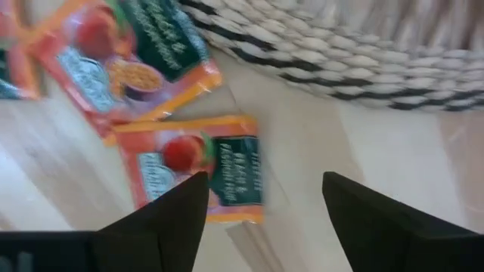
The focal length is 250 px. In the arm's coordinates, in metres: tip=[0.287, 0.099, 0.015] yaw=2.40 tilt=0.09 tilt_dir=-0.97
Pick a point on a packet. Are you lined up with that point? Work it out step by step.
Packet: pixel (169, 149)
Going straight down, the gripper lands at: (266, 155)
Offset right in the image: about -0.052 m
Offset up in the image: about 0.004 m
Image right, in the arm's axes = (cos(yaw), sin(yaw)) = (cos(2.40), sin(2.40)) = (-0.737, 0.675)
Image up, in the arm's axes = (-sin(yaw), cos(yaw)) = (-0.675, -0.737)
Move = offset right * image right + offset up * image up = -0.052 * (-0.737, 0.675) + 0.004 * (-0.675, -0.737) = (0.036, -0.038) m
Goal = tip + move = (0.287, 0.099) + (0.036, -0.038) = (0.323, 0.061) m
Distance to move = sqrt(0.036^2 + (-0.038)^2) = 0.052 m
Lined up (within 0.02 m)? 0.052 >= 0.02, so no
